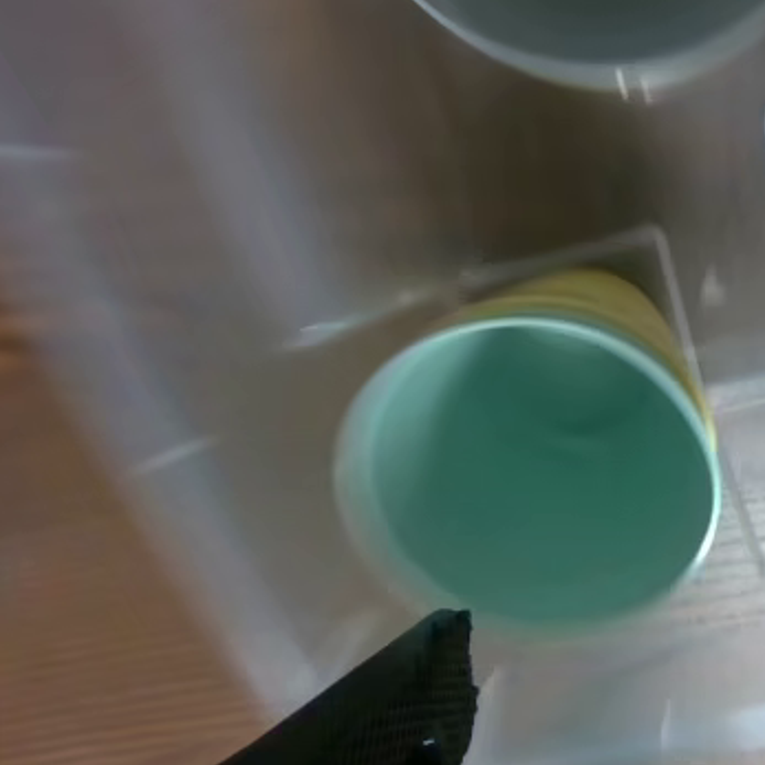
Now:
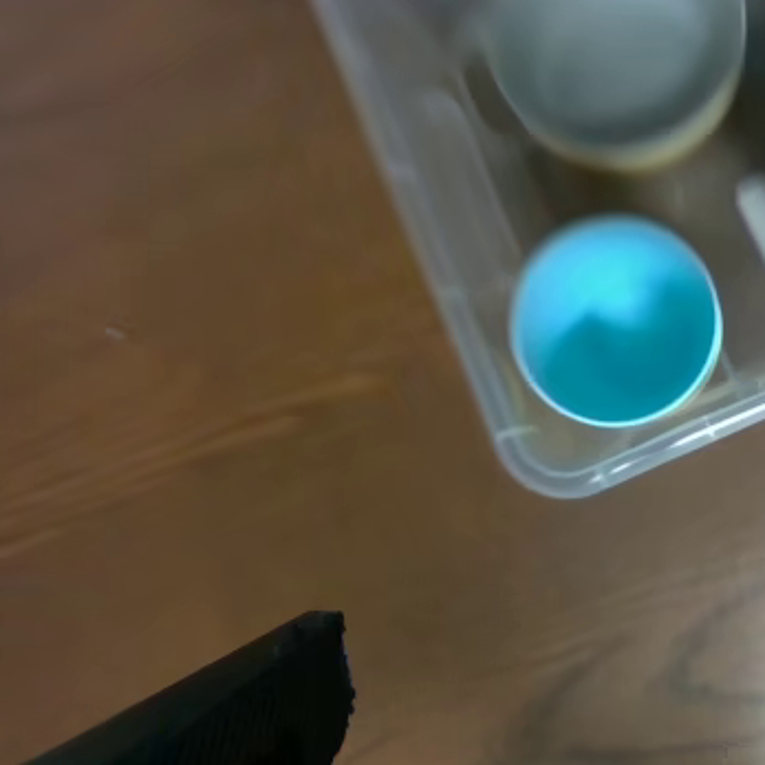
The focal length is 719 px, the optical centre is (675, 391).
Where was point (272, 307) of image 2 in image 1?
out of view
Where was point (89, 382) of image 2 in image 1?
out of view
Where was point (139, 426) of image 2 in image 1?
out of view
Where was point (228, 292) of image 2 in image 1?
out of view
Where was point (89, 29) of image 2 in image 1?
out of view
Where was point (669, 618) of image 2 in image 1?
[572, 666]
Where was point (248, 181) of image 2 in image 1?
out of view
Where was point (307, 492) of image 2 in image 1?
[52, 459]
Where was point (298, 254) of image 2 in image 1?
out of view
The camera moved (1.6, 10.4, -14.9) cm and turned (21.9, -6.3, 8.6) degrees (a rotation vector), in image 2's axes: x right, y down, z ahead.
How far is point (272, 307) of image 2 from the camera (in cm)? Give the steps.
Match in image 1: out of view, so can't triangulate
Depth: about 41.1 cm
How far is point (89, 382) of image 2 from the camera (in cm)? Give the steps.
Match in image 1: out of view, so can't triangulate
Depth: about 41.7 cm
